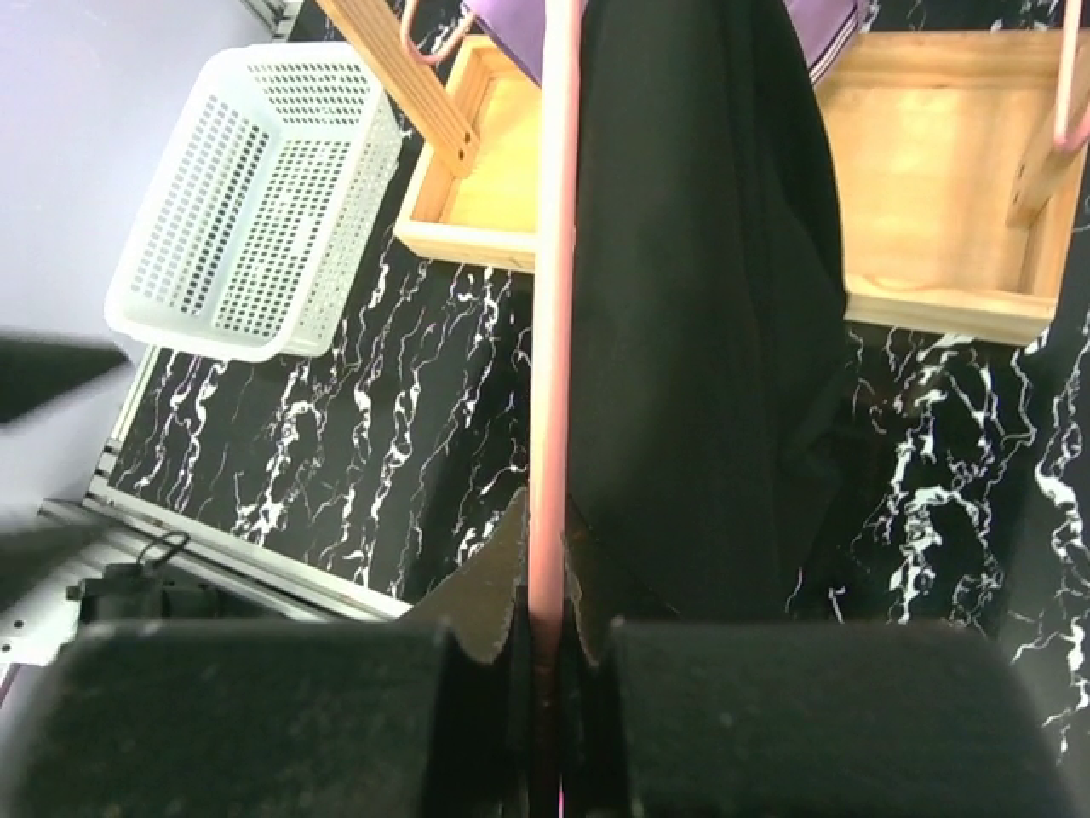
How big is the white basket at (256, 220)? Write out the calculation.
Physical span ≈ 35.5 cm
Edge pixels: (205, 355), (319, 43)
Span in pixels = sqrt((319 - 205)^2 + (355 - 43)^2) = 332 px
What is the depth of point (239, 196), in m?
0.81
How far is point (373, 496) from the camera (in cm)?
66.4
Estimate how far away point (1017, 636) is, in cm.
46.1
